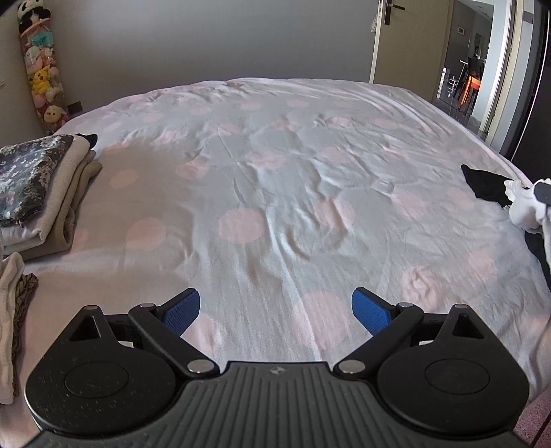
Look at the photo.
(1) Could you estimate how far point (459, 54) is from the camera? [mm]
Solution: 2827 mm.
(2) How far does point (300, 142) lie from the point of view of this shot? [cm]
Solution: 56 cm.
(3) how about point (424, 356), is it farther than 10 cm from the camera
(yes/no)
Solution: No.
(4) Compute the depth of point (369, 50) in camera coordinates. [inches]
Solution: 58 in.
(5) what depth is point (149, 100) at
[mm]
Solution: 830 mm.
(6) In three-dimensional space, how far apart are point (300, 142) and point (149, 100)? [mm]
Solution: 693 mm.
